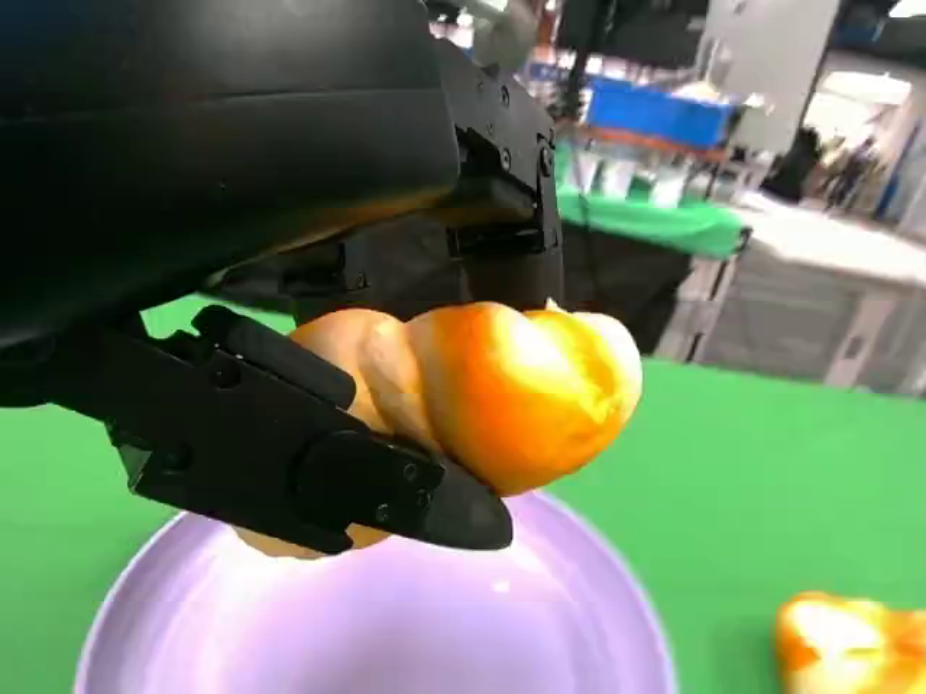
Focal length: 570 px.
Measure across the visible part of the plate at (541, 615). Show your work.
True size ≈ 19.4 cm
Edge pixels: (109, 593), (643, 593)
Size in pixels = 643 - 109 = 534 px
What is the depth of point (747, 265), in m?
1.04
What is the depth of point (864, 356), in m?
1.18
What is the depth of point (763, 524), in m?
0.32
